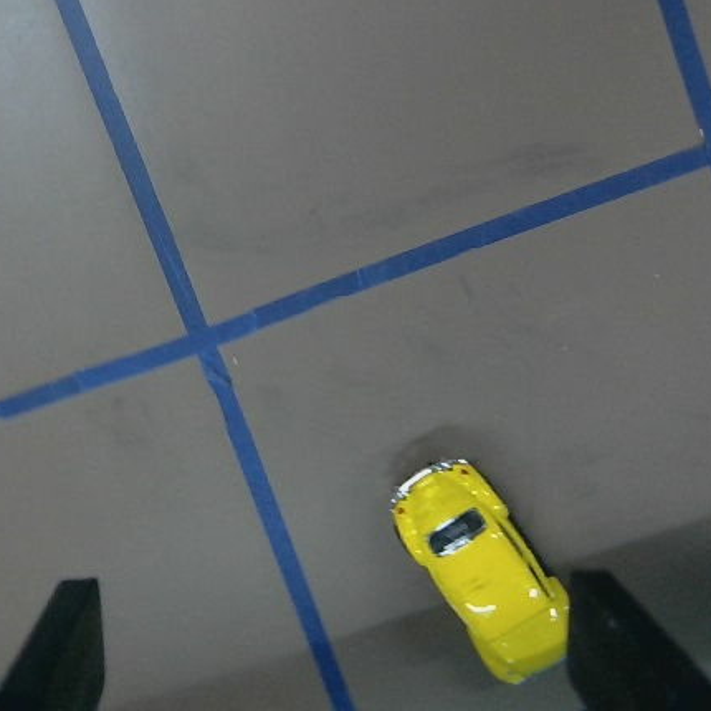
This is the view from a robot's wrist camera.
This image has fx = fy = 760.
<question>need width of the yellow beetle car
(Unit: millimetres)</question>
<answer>The yellow beetle car is roughly 43 mm across.</answer>
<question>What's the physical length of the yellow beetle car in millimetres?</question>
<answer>The span of the yellow beetle car along its longest direction is 103 mm.</answer>
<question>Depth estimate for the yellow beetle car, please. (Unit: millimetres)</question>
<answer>The estimated depth of the yellow beetle car from the camera is 330 mm.</answer>
